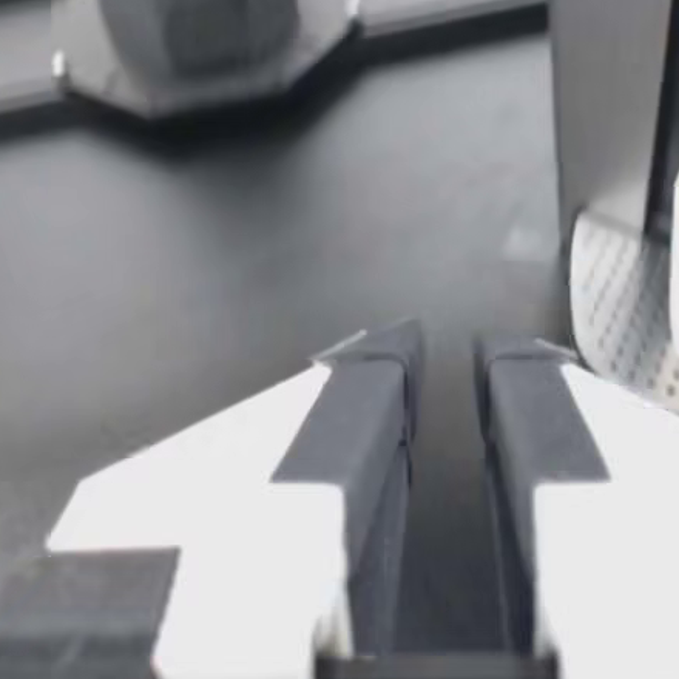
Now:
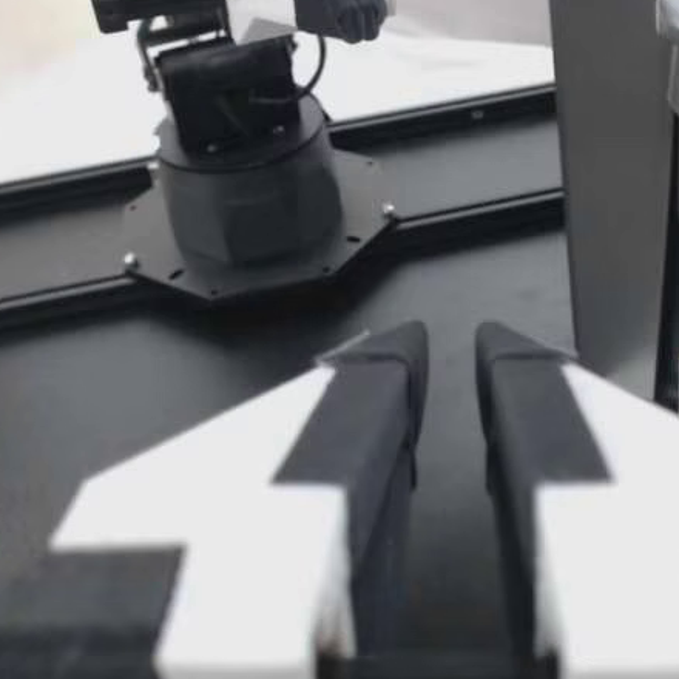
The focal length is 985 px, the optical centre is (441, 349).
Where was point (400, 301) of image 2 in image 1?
[364, 115]
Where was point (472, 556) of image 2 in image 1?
[438, 401]
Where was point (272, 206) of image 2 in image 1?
[216, 2]
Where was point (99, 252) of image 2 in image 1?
[27, 56]
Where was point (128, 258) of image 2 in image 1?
[58, 63]
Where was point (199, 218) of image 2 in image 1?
[133, 16]
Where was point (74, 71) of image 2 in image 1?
out of view
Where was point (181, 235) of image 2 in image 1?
[115, 36]
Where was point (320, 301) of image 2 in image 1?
[274, 115]
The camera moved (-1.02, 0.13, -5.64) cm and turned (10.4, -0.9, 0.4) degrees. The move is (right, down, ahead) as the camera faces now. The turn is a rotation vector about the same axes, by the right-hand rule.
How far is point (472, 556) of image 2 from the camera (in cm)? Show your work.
Match in image 1: (438, 401)
Lens distortion: small
Corrected for the turn = (438, 401) rotated by (-10.4, 0.9, -0.4) degrees = (455, 584)
Parallax in y = 584 − 556 = 28 px
Pixels from centre = 584 − 349 = 235 px
Depth = (focal length × move down − pixels from centre × move ahead) ÷ parallax = (985 × 0.13 − 235 × (-5.64)) ÷ 28 = (128.05 − (-1325.4)) ÷ 28 = 1453.45 ÷ 28 = 51.9 cm
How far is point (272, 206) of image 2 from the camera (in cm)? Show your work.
Match in image 1: (216, 2)
Lens distortion: small
Corrected for the turn = (216, 2) rotated by (-10.4, 0.9, -0.4) degrees = (240, 195)
Parallax in x = 240 − 272 = -32 px
Pixels from centre = 240 − 441 = -201 px
Depth = (focal length × move right − pixels from centre × move ahead) ÷ parallax = (985 × (-1.02) − (-201) × (-5.64)) ÷ (-32) = (-1004.7 − 1133.64) ÷ (-32) = -2138.34 ÷ (-32) = 66.8 cm
